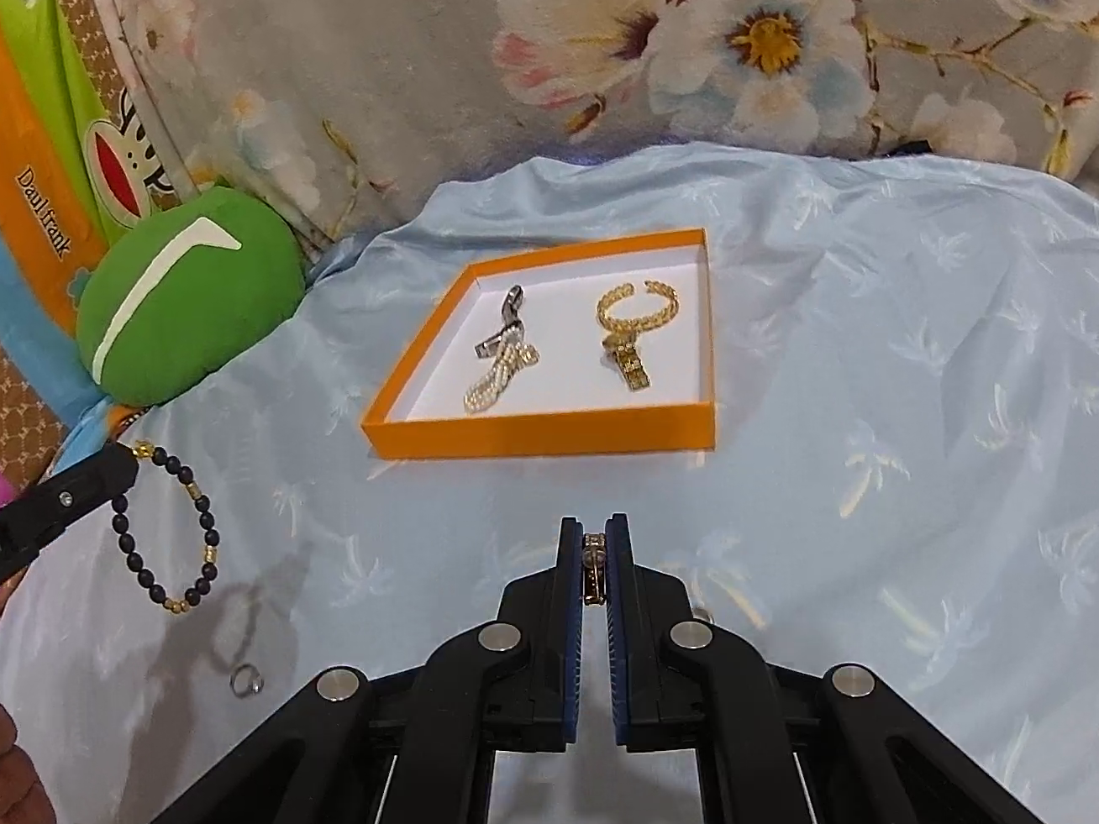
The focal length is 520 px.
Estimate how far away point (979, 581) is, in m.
0.163
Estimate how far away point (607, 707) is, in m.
0.171
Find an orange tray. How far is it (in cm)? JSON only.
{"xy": [538, 437], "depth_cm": 27.3}
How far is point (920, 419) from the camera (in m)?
0.237
